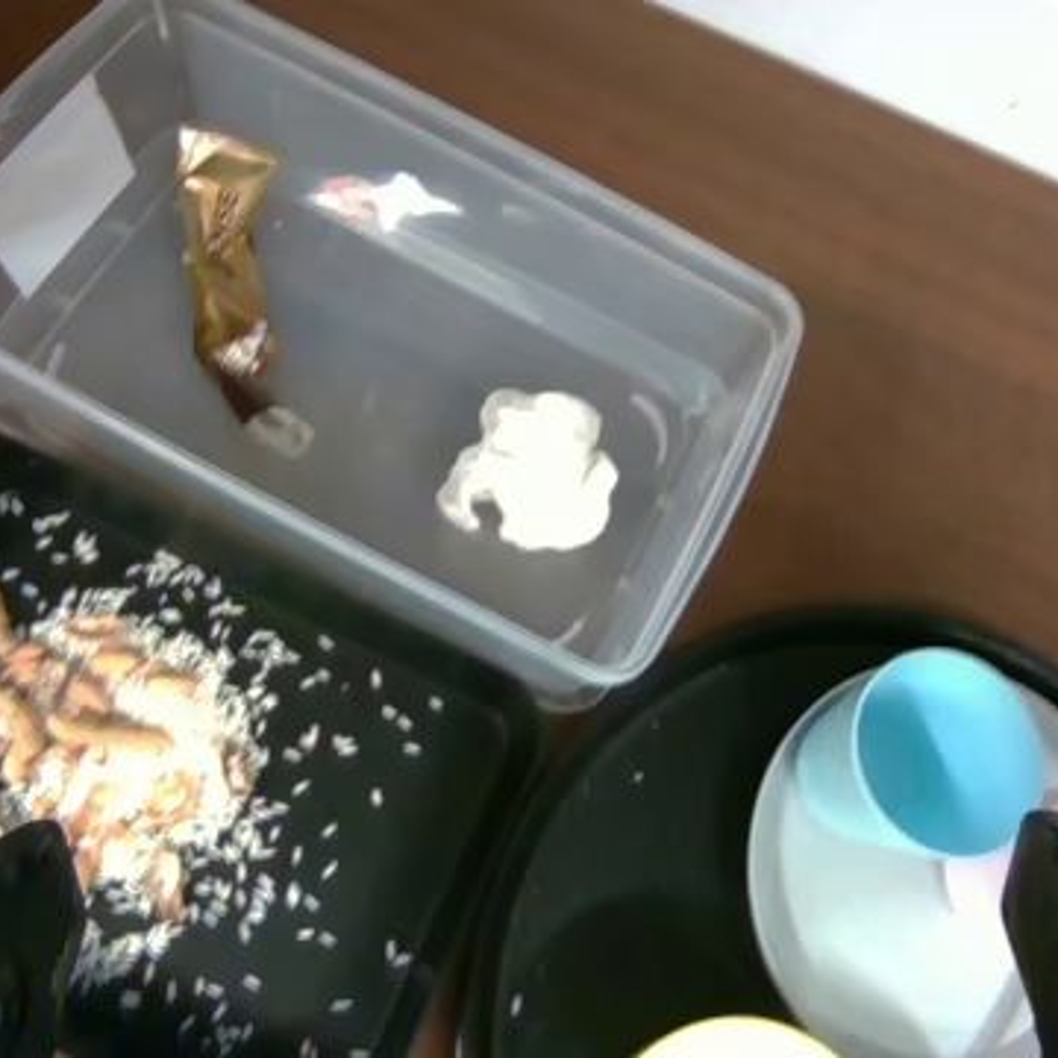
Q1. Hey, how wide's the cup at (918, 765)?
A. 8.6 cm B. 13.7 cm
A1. A. 8.6 cm

